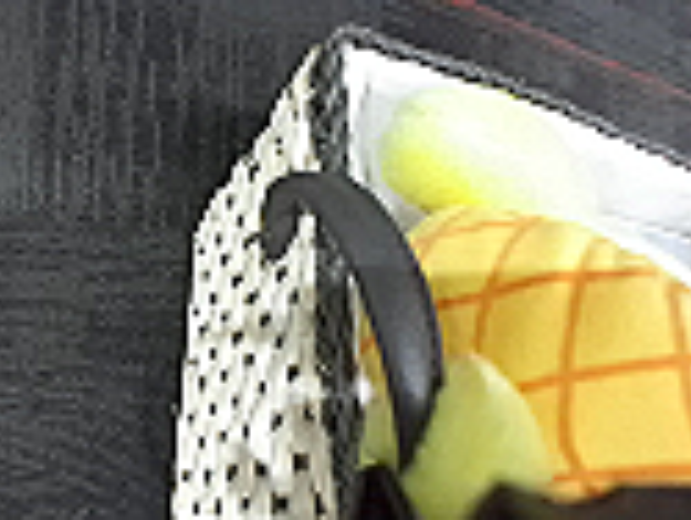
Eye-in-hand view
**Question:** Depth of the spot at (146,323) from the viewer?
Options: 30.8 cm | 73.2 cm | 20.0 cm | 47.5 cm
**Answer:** 30.8 cm

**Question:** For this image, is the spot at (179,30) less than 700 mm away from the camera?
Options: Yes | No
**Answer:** Yes

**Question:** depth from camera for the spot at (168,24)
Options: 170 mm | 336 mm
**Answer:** 336 mm

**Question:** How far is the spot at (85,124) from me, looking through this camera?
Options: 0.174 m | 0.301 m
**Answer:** 0.301 m

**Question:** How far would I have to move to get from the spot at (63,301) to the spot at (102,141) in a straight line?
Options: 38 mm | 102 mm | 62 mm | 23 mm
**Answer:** 102 mm

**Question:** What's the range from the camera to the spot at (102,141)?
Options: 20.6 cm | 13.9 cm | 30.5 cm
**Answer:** 30.5 cm

